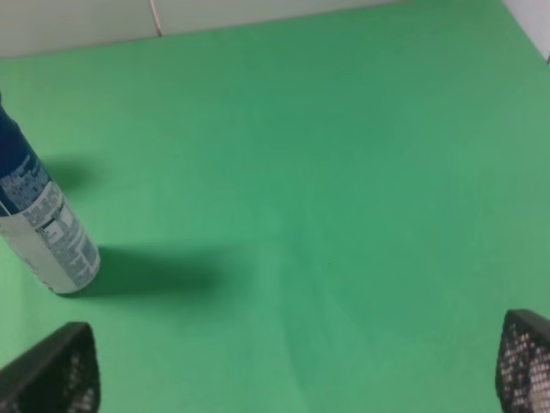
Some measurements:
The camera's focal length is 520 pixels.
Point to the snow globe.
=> This photo doesn't show any snow globe.
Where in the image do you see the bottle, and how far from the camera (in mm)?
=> <39, 219>, 348 millimetres
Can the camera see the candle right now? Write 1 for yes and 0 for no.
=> 0
